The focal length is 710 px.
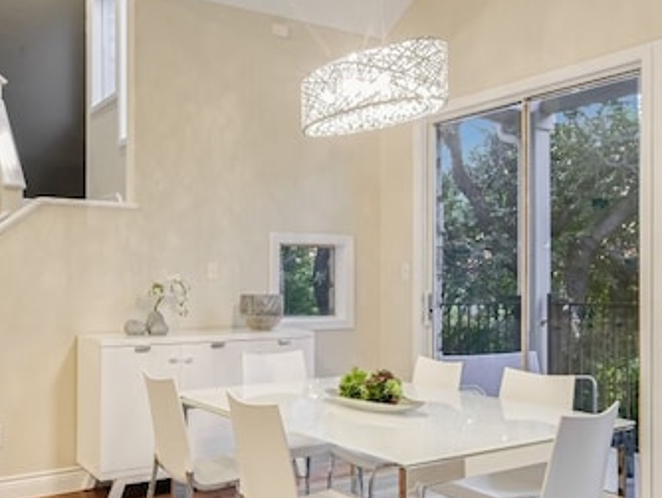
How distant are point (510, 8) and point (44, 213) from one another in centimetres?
318

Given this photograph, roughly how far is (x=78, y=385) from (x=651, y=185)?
11.6 feet

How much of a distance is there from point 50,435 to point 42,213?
52.7 inches

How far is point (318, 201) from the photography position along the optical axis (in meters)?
5.44

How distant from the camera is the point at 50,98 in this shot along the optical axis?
7.31 m

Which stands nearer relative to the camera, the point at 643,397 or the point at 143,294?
the point at 643,397

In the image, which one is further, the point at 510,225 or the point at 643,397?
the point at 510,225

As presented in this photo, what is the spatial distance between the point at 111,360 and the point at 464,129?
2.85 metres

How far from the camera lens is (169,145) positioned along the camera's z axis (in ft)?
16.0

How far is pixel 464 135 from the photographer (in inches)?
202

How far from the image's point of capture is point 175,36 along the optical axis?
16.1 ft

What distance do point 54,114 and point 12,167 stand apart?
2.42 m

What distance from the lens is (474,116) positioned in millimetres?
5001

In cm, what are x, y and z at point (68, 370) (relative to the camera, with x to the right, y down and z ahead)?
(-160, 75, 445)

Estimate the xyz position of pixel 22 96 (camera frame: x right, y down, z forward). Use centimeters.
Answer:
(-296, -147, 713)

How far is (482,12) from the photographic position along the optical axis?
4.80 m

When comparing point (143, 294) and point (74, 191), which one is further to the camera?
point (74, 191)

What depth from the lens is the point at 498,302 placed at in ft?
15.7

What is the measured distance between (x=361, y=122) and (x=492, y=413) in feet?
4.51

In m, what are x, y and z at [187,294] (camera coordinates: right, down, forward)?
(-0.96, 0.31, 4.86)

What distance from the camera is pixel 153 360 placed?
4.21 m

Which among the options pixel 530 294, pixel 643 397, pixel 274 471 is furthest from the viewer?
pixel 530 294

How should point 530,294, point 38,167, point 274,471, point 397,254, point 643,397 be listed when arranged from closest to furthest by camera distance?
point 274,471 → point 643,397 → point 530,294 → point 397,254 → point 38,167
